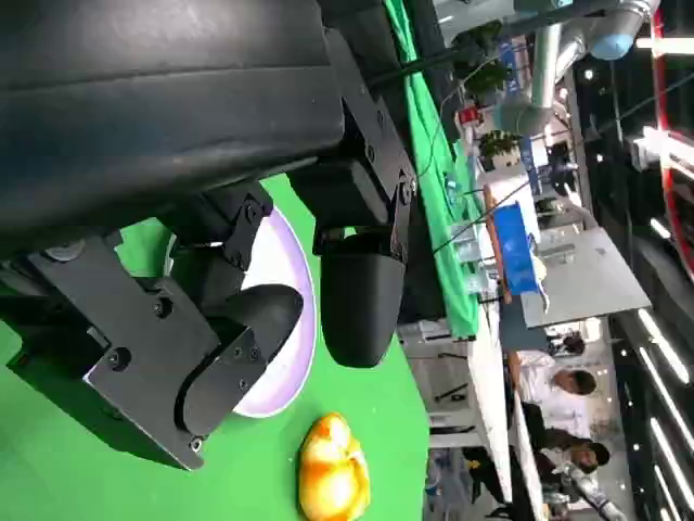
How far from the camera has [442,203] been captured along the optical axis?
100.0 cm

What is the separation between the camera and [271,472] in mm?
370

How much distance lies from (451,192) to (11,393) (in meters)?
1.009

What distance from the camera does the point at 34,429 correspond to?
0.697 ft

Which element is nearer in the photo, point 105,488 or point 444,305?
point 105,488

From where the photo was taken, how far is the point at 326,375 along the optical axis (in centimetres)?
49.0

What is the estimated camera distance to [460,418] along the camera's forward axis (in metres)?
1.281

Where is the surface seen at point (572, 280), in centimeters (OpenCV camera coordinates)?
(70.4, 6.0, 136.7)

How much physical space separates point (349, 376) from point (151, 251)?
319 millimetres

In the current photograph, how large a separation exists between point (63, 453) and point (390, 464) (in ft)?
1.529

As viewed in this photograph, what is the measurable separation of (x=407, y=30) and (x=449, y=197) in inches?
15.90

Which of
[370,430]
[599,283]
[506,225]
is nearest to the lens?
[370,430]

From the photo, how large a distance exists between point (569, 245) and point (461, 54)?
95.5 cm

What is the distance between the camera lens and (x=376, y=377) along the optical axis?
616mm

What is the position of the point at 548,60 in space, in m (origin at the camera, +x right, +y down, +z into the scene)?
(0.594, -0.616, 1.287)

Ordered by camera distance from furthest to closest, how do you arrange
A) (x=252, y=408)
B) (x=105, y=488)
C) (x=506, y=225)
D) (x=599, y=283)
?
(x=599, y=283)
(x=506, y=225)
(x=252, y=408)
(x=105, y=488)

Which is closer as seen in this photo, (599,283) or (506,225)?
(506,225)

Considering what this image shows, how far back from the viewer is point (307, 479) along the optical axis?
39.4 cm

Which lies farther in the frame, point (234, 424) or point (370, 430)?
point (370, 430)

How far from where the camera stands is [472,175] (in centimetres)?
161.0

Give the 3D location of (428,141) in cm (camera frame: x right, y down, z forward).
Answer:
(17.7, -28.1, 99.4)

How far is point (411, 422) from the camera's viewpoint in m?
0.715

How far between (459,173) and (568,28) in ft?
2.325
